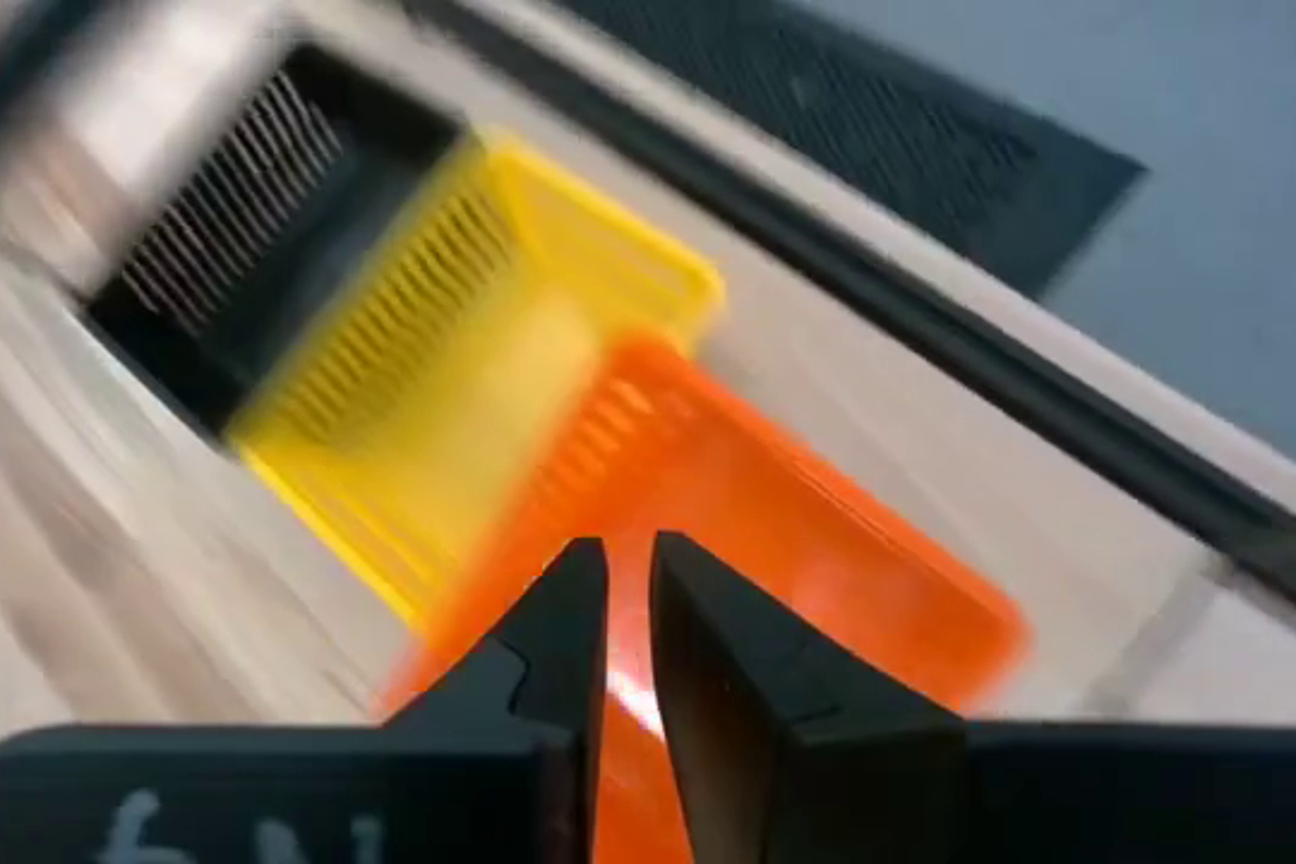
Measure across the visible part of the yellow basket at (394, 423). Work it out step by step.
True size ≈ 15.4 cm
Edge pixels: (307, 521), (615, 205)
Size in the image = √((615 - 307)² + (521 - 205)²) = 441 px
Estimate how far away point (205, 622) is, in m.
0.39
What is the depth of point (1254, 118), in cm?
110.9
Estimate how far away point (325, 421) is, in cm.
33.4
